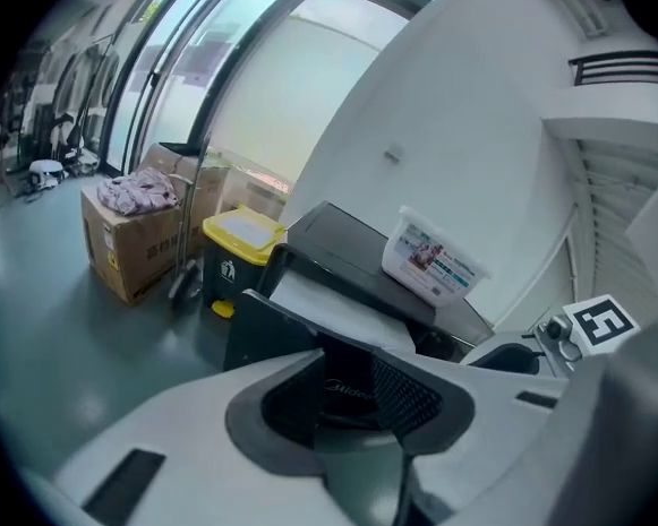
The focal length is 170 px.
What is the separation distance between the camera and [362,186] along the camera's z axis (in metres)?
0.87

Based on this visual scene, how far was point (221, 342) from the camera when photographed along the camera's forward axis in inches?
31.43

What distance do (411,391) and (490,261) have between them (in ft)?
5.19

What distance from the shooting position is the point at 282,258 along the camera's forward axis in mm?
176

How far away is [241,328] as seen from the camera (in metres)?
0.11

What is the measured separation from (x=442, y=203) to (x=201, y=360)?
5.160 feet

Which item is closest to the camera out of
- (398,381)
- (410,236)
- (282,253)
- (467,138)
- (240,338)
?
(398,381)

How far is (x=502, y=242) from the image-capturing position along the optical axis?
0.95m

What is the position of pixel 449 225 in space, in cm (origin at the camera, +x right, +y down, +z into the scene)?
(76.5, -24.6, 92.9)

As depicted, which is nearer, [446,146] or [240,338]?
[240,338]

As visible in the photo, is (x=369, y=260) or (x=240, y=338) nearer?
(x=240, y=338)

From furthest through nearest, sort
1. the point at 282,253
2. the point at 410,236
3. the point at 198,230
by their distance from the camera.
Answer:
the point at 198,230 → the point at 410,236 → the point at 282,253

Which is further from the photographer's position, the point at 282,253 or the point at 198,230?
the point at 198,230

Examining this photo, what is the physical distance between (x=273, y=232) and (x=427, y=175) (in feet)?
2.97

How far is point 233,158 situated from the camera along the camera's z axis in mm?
1118

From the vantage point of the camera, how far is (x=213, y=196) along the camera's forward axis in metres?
0.95

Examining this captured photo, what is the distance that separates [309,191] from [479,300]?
1.64 meters

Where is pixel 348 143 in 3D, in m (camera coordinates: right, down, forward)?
(0.090, -0.624, 0.775)

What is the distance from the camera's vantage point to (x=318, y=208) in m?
0.39

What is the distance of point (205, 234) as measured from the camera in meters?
0.65

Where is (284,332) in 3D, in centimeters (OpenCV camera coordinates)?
(-2.9, 4.4, 10.4)

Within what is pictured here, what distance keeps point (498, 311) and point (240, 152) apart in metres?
2.78

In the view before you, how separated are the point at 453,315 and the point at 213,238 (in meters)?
0.84
